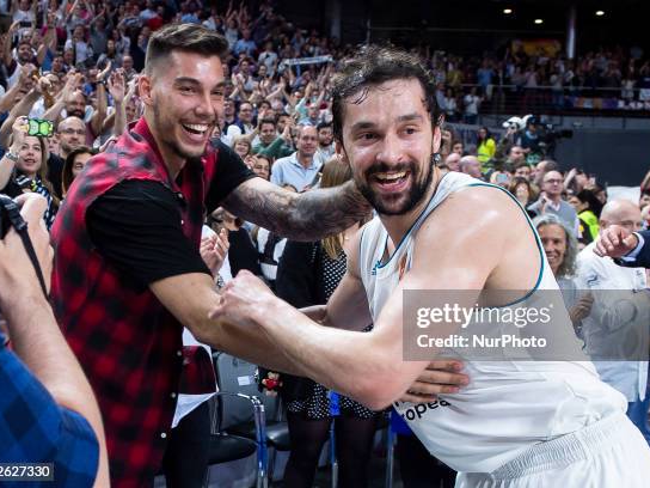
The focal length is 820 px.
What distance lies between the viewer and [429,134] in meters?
2.24

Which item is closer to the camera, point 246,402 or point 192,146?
point 192,146

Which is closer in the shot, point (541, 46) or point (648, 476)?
point (648, 476)

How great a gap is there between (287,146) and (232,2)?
12.1 metres

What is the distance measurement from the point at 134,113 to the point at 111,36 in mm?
6040

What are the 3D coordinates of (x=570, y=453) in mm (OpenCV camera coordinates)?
(645, 550, 2149)

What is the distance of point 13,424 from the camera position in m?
1.20

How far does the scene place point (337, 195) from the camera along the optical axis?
2.83 meters

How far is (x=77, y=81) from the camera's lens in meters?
7.91

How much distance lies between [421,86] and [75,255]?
3.57ft

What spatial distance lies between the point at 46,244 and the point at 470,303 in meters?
1.04

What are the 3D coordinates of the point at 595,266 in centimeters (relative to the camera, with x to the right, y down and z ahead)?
(166, 14, 501)

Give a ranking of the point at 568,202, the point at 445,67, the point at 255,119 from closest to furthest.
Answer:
the point at 568,202 → the point at 255,119 → the point at 445,67

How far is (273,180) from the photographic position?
8501 millimetres

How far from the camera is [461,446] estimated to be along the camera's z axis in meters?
2.23

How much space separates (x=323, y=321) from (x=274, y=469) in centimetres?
280

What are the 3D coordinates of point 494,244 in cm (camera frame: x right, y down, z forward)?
(42, 0, 203)

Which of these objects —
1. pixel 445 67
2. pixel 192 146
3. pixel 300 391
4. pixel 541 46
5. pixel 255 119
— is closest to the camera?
pixel 192 146

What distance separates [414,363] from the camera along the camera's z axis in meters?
1.99

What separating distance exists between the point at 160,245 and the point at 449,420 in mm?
916

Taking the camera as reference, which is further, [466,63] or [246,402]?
[466,63]

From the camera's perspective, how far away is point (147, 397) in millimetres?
2420

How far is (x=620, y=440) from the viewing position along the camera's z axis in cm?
219
